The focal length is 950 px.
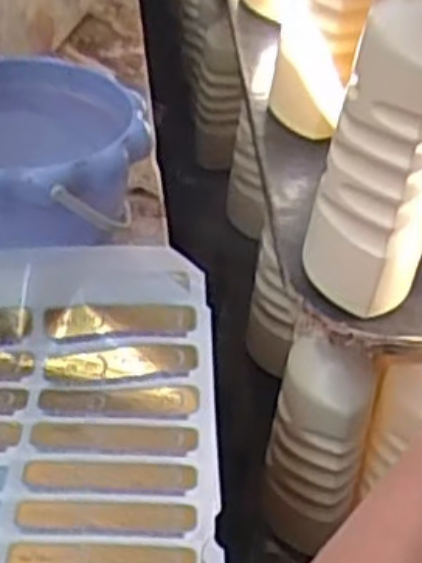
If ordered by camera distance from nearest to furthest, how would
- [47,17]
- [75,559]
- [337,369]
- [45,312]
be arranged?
[75,559] < [45,312] < [337,369] < [47,17]

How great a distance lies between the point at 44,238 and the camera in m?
0.59

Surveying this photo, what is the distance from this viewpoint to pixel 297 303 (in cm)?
63.1

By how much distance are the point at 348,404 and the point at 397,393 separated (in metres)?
0.05

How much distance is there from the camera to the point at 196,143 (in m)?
1.31

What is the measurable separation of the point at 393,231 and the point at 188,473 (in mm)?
189

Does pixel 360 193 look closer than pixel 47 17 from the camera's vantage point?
Yes

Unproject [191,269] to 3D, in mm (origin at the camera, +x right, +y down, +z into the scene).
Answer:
(-12, -7, 595)

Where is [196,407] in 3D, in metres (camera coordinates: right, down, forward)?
(-0.009, 0.075, 0.562)

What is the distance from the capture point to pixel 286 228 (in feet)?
2.26

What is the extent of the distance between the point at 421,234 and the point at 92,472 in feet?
0.80

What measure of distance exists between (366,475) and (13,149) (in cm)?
36.3

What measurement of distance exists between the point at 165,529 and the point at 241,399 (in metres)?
0.63

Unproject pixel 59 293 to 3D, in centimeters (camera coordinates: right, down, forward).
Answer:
(-9.2, 0.9, 59.2)

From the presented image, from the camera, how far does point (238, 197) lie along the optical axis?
120.7 centimetres

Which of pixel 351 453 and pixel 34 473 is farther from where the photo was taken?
pixel 351 453

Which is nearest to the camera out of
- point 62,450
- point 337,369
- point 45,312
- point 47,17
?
point 62,450

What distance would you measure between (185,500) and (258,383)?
60.8cm

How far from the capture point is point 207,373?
0.58 metres

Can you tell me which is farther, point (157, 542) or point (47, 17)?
point (47, 17)

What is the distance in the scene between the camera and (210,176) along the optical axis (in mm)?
1342

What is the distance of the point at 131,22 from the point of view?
1.02 metres

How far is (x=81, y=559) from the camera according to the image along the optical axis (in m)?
0.47
